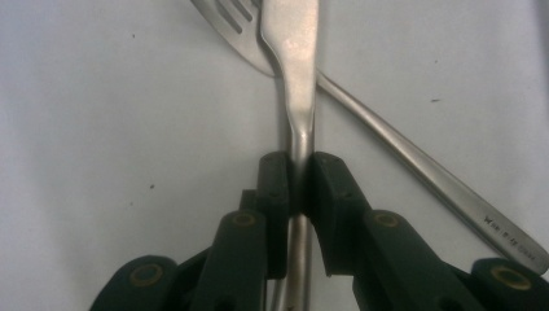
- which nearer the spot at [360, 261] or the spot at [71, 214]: The spot at [360, 261].
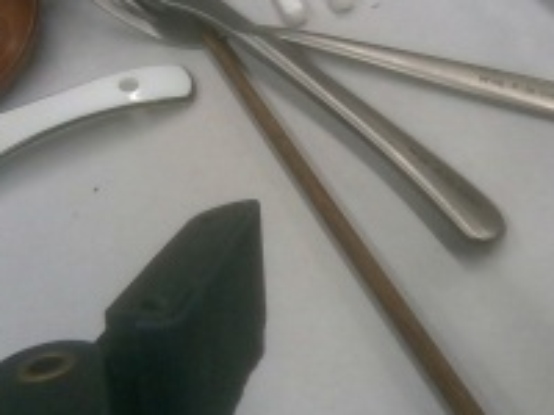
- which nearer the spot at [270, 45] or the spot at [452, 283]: The spot at [452, 283].
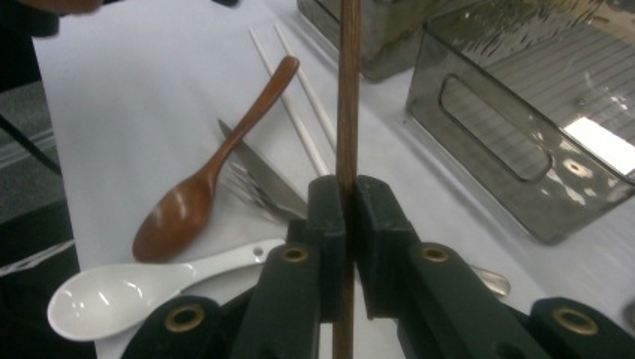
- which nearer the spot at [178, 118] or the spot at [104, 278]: The spot at [104, 278].
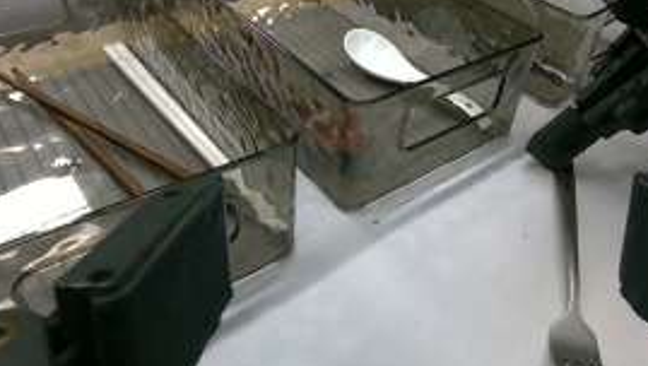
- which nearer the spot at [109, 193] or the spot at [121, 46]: The spot at [109, 193].
